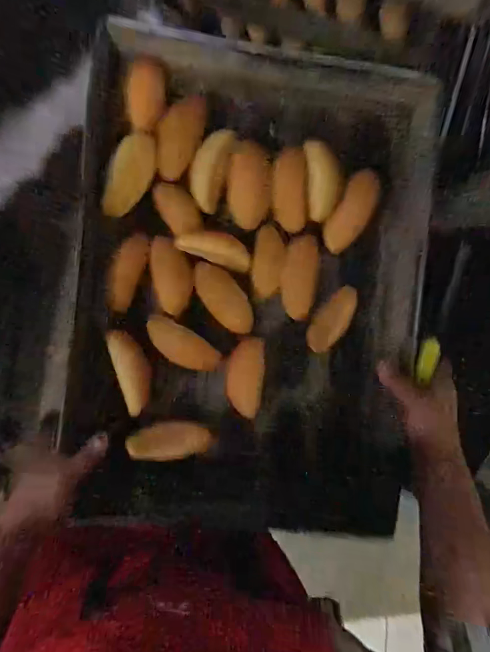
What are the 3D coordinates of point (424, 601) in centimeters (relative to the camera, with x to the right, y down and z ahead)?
(16.9, 26.0, 40.0)

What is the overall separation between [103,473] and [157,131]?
0.368m

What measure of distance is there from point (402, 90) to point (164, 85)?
0.270 m

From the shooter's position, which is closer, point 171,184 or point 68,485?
point 68,485

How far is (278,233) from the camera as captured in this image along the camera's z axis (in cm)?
48.8

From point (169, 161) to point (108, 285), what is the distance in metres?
0.152

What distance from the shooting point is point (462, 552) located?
39.5cm

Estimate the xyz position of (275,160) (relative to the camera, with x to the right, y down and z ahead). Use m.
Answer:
(0.034, -0.186, 0.477)

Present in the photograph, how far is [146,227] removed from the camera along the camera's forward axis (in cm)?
46.6

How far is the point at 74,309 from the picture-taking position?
45.4cm

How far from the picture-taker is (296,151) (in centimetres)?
47.5

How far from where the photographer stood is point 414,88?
0.482 meters

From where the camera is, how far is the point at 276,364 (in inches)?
19.24

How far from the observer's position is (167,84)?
0.460 metres

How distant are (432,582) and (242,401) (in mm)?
253

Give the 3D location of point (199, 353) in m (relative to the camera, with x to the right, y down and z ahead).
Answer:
(-0.052, 0.032, 0.487)

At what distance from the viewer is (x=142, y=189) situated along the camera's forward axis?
18.17 inches

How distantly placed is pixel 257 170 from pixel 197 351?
0.215 m

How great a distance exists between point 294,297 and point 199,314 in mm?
110

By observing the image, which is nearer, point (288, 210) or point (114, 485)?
point (114, 485)

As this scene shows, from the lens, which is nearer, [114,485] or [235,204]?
[114,485]
